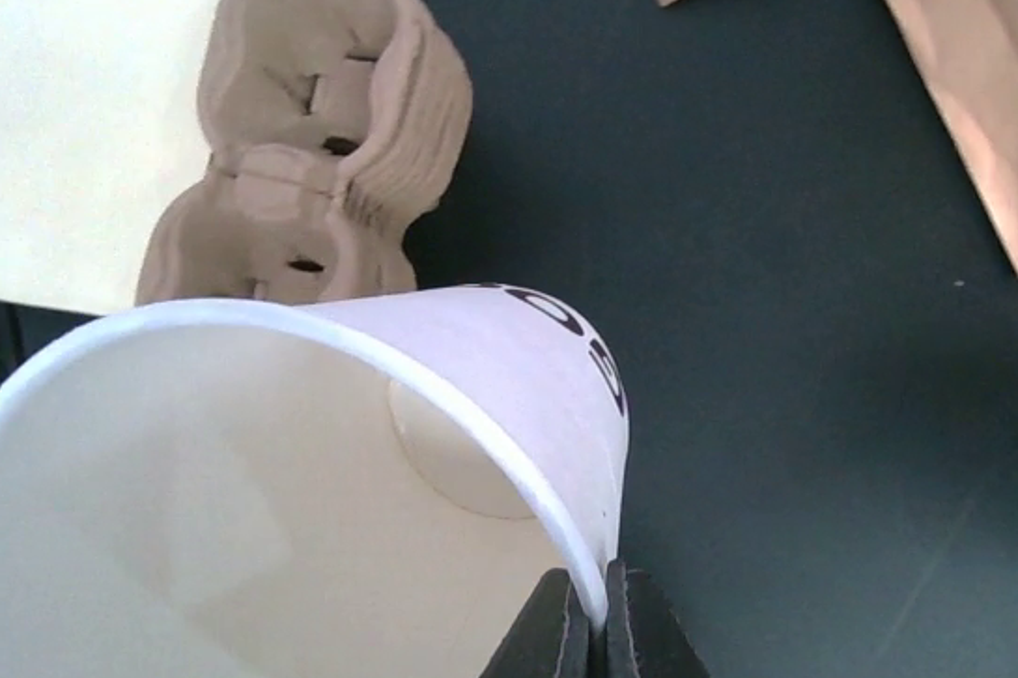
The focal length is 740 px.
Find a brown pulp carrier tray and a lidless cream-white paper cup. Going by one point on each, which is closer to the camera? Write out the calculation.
Brown pulp carrier tray: at (305, 126), depth ~ 37.2 cm
Lidless cream-white paper cup: at (275, 514), depth ~ 14.2 cm
Depths: 14.2 < 37.2
Closer to the camera: lidless cream-white paper cup
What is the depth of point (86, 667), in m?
0.11
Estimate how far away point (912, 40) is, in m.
0.38
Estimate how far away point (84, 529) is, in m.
0.11
